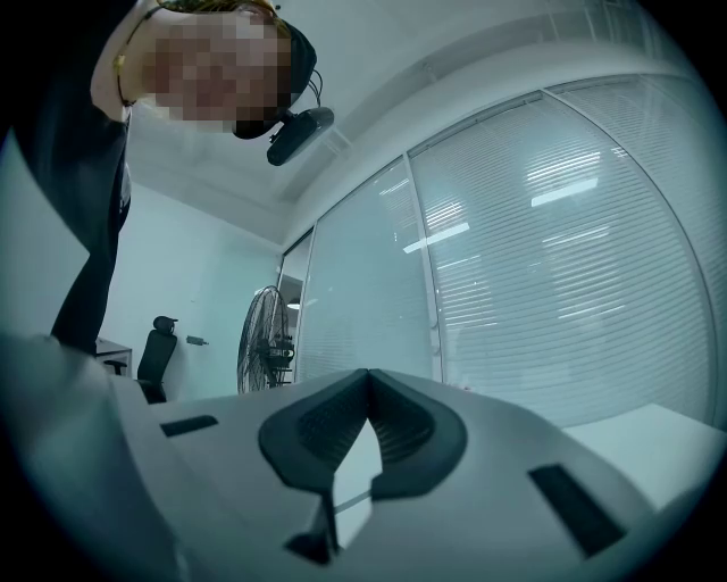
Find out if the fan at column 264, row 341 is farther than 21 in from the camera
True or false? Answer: true
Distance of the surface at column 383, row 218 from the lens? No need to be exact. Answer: Around 38 in.
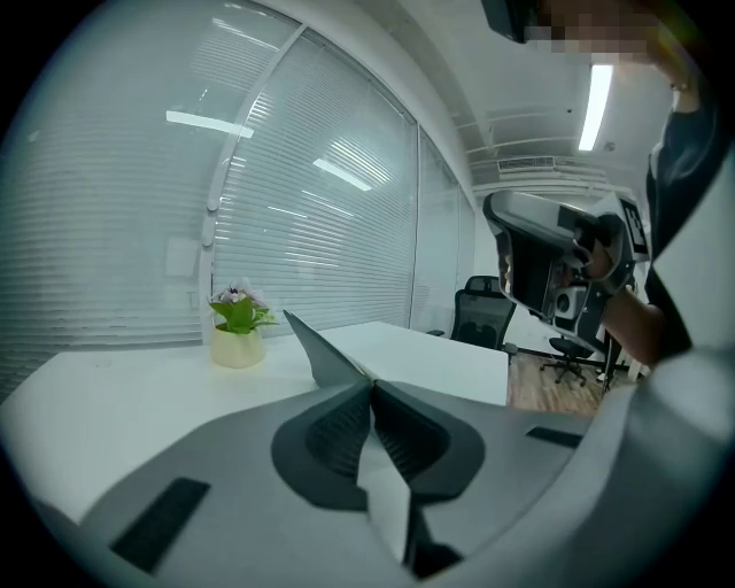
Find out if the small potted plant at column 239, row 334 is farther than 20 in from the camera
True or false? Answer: false
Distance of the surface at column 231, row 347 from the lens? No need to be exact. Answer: Around 11 in.
